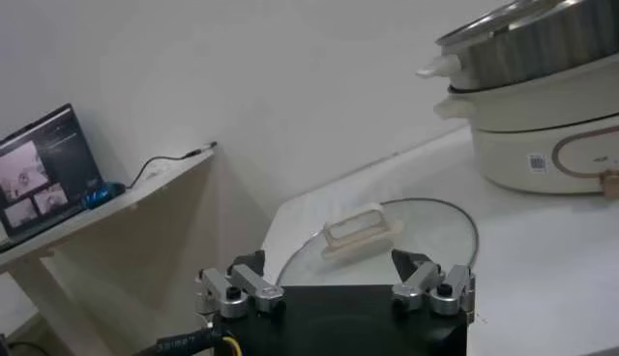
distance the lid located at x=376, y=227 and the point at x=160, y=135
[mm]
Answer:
648 millimetres
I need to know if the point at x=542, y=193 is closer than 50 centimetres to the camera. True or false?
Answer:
true
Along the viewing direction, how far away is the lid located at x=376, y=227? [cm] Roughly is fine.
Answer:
42 centimetres
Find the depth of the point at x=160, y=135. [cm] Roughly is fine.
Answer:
82 centimetres
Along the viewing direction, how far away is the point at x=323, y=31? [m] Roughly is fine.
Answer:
0.72 metres
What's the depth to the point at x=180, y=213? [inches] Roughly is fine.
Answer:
35 inches
